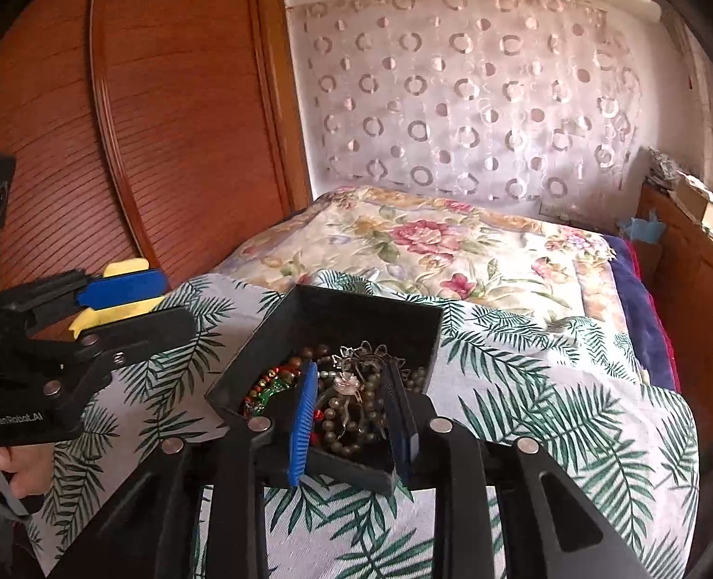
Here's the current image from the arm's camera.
Does the jewelry at (351, 404) lie farther from the camera than the box at (347, 310)? no
Depth of the wooden wardrobe at (140, 122) from the viewer? Around 569 mm.
Which is the closer of the two, the point at (441, 142) or the point at (361, 418)? That would be the point at (361, 418).
the point at (207, 277) or the point at (413, 66) nearer to camera Should be the point at (207, 277).
farther from camera: the point at (352, 501) or the point at (469, 352)? The point at (469, 352) is the farther one.
Please report the distance between the lens and the point at (364, 402). About 180 mm.
Distance of the wooden wardrobe at (140, 122) relative to the point at (361, 418)? approx 951 mm
